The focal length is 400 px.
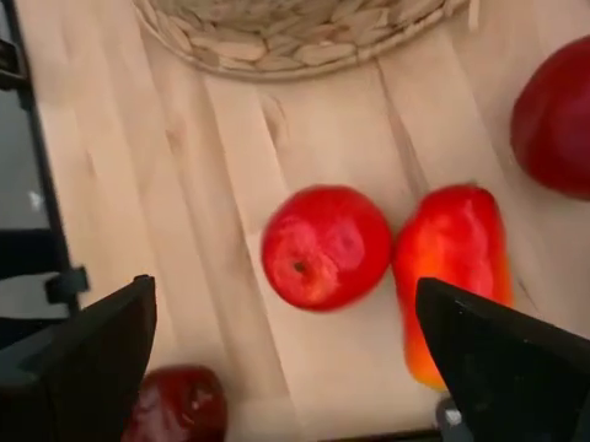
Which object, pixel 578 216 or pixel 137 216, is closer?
pixel 578 216

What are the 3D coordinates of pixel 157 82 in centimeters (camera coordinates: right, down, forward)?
(-12.2, -12.3, 34.1)

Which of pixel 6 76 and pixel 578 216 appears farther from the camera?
pixel 6 76

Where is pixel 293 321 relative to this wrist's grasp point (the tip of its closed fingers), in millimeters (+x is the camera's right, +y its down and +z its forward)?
(-1, 57, 191)

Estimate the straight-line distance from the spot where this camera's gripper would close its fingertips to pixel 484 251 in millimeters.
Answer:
154

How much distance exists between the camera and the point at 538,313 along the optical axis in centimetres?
25.6

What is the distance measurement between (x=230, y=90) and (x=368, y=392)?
0.252 m

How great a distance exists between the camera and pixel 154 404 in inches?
10.43

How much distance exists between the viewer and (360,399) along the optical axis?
28.5 cm

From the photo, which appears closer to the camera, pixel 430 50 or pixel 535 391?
pixel 535 391

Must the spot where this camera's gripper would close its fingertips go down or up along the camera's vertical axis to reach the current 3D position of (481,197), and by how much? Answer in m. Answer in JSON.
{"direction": "up", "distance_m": 0.033}

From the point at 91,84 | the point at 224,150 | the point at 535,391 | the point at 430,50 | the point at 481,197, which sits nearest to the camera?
the point at 535,391

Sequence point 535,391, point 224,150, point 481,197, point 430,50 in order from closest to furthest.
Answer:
1. point 535,391
2. point 481,197
3. point 430,50
4. point 224,150

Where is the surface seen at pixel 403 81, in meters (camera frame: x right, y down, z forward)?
(0.074, -0.096, 0.282)

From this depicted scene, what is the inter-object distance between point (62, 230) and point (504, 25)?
400mm

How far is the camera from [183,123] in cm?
33.2

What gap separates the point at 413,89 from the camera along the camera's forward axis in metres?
0.280

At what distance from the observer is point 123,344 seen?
0.079 metres

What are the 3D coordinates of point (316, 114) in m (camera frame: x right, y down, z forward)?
(0.015, -0.079, 0.299)

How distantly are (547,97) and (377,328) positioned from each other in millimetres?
169

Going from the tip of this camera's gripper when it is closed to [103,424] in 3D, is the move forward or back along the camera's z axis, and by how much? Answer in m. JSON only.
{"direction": "back", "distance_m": 0.038}

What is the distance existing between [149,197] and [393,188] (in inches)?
8.08

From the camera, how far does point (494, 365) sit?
0.081 meters

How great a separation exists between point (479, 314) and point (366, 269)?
0.470ft

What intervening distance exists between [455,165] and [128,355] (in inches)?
9.66

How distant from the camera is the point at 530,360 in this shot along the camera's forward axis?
73 mm

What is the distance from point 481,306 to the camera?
0.089 meters
